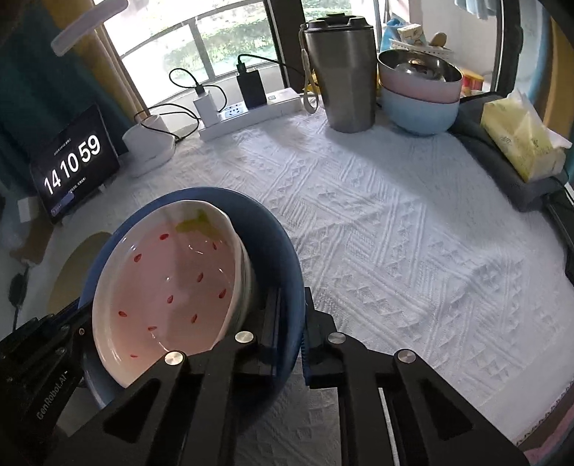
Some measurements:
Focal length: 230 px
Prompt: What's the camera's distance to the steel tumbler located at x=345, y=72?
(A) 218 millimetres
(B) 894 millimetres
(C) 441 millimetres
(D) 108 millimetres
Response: A

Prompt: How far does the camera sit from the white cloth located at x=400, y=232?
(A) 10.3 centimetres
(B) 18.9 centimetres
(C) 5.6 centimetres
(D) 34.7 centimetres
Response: B

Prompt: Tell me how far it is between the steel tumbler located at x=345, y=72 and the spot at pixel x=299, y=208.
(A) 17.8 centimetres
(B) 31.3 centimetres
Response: A

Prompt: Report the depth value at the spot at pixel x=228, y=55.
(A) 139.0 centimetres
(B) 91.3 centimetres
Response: A

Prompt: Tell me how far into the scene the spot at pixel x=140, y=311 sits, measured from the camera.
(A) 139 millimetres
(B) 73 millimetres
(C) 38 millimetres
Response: A

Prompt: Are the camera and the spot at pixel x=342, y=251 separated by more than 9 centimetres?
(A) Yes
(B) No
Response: A

